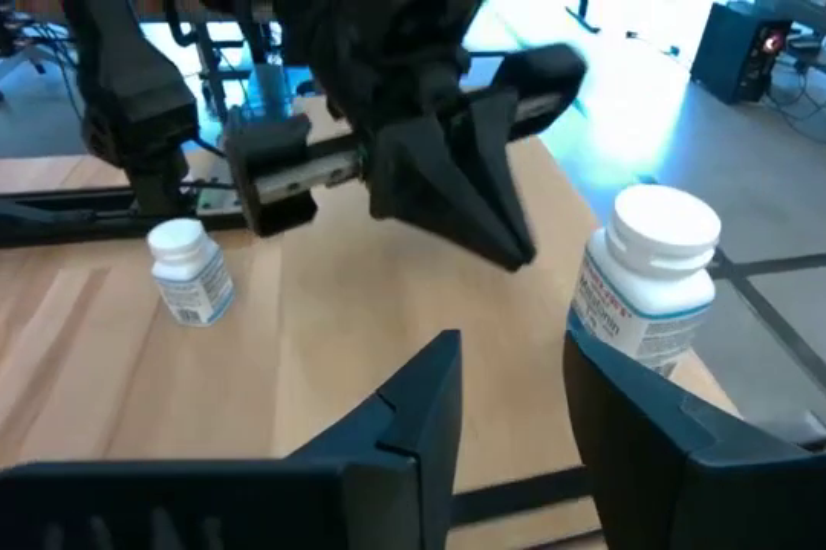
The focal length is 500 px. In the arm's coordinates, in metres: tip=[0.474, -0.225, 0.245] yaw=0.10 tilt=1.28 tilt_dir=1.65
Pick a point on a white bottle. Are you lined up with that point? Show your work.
White bottle: pixel (644, 287)
Going straight down, the gripper lands: below the picture
Offset right in the picture ≈ 0.053 m
Offset up in the picture ≈ 0.067 m
Picture right, in the arm's axes = (cos(yaw), sin(yaw)) = (cos(0.10), sin(0.10)) = (0.995, 0.100)
Picture up, in the arm's axes = (-sin(yaw), cos(yaw)) = (-0.100, 0.995)
Move = offset right * picture right + offset up * picture up = 0.053 * (0.995, 0.100) + 0.067 * (-0.100, 0.995) = (0.046, 0.072) m
New position = tip + move = (0.474, -0.225) + (0.046, 0.072) = (0.520, -0.153) m
Distance to move = sqrt(0.046^2 + 0.072^2) = 0.085 m
Lined up (within 0.02 m)? 0.085 >= 0.02, so no
